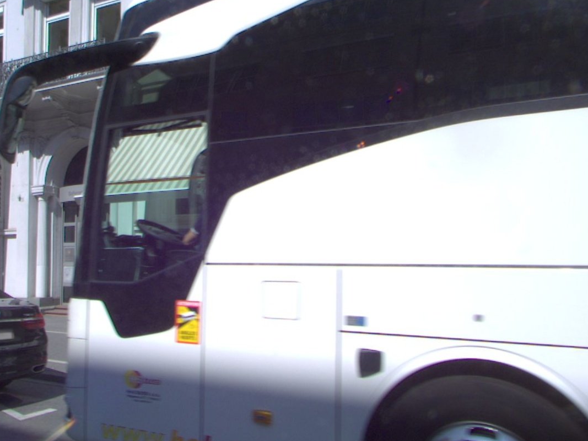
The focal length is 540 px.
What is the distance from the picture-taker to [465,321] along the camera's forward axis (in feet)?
8.79

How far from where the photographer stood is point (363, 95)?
2.86 meters

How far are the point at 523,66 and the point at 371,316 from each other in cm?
131

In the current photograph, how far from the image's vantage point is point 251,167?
3.07m

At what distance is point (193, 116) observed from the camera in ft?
10.8

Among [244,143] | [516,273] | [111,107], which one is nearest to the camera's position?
[516,273]

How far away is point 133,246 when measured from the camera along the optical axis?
3.78 m

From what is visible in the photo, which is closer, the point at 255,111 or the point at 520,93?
the point at 520,93

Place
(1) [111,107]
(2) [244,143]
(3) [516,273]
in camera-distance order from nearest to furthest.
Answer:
(3) [516,273]
(2) [244,143]
(1) [111,107]

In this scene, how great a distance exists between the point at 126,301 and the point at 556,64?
2588mm

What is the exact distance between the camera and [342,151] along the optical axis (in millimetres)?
2919

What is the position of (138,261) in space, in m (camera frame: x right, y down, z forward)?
(-1.03, 0.26, 3.47)

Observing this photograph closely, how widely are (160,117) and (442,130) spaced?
164cm

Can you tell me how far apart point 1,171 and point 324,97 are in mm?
15187

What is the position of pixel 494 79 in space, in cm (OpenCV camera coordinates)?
(90, -61, 264)

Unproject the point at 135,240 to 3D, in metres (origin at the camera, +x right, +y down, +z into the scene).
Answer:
(-1.07, 0.13, 3.54)

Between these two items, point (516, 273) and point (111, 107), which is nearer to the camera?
point (516, 273)

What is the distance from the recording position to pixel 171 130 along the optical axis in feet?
11.3

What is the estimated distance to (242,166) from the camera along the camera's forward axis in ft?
10.2

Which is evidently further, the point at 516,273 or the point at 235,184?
the point at 235,184

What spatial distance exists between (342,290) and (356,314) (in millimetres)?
139

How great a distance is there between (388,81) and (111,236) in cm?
203

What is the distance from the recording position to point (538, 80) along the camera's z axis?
2611 millimetres
